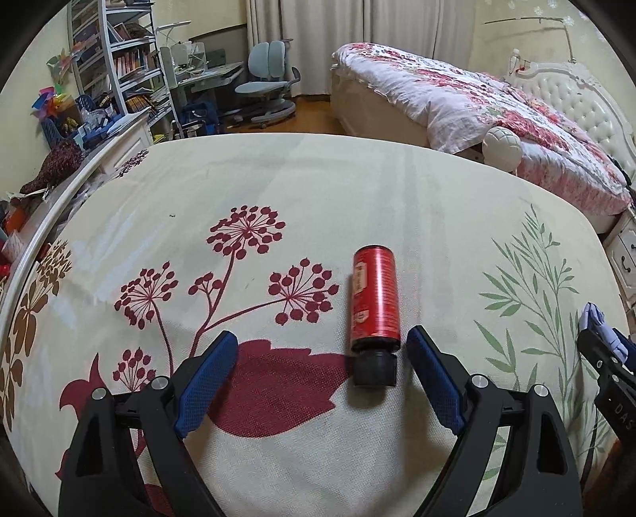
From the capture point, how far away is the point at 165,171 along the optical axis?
0.237 meters

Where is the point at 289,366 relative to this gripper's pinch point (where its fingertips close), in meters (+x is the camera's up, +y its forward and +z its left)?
(-0.013, -0.020, 0.014)

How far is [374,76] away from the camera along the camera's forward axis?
2.473ft

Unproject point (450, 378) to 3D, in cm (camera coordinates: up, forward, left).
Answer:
(-4.0, 7.2, -4.7)

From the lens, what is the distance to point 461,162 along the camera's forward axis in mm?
226

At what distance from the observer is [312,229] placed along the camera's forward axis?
6.52 inches

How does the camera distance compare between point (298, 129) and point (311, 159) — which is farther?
point (298, 129)

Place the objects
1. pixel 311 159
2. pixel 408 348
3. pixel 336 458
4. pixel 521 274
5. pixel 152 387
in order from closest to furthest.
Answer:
pixel 152 387 < pixel 336 458 < pixel 408 348 < pixel 521 274 < pixel 311 159

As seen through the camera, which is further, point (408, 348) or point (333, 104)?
point (333, 104)

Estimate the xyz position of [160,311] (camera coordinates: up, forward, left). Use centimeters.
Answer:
(-2.8, 12.8, 10.0)

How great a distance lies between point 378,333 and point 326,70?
9.044 ft

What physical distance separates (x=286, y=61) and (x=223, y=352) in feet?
8.117

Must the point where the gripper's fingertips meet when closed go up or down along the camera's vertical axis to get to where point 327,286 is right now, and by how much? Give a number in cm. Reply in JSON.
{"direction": "up", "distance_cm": 2.4}

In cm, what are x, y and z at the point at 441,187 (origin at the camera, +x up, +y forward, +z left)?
(7.3, 19.5, -11.1)

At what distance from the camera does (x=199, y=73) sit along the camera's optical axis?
133.5cm

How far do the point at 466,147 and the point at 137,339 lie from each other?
0.605m

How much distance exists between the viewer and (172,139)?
3.526 feet

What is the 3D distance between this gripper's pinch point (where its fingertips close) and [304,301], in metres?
0.018

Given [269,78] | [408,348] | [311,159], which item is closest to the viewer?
[408,348]

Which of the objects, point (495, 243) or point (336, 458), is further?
point (495, 243)

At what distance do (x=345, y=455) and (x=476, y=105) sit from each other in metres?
0.679

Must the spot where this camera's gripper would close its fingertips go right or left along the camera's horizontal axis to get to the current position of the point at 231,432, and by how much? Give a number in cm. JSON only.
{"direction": "left", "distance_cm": 4.1}

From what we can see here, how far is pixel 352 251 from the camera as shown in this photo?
15.3 centimetres

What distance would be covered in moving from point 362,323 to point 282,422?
0.059 metres

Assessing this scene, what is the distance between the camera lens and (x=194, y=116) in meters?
1.356

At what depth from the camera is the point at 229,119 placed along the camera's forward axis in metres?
1.903

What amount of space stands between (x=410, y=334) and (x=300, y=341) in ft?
0.179
